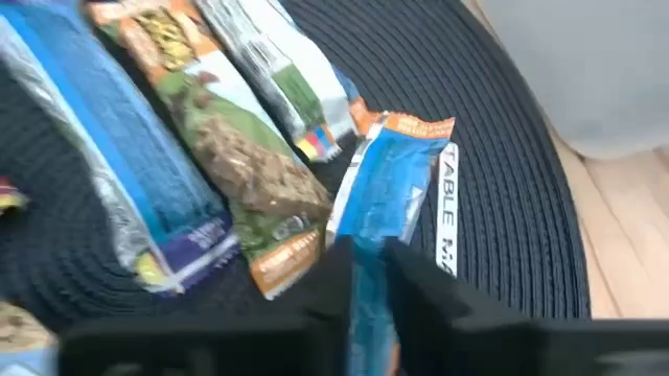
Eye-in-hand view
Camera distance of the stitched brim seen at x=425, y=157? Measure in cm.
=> This photo doesn't show any stitched brim.
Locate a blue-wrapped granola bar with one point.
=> x=386, y=193
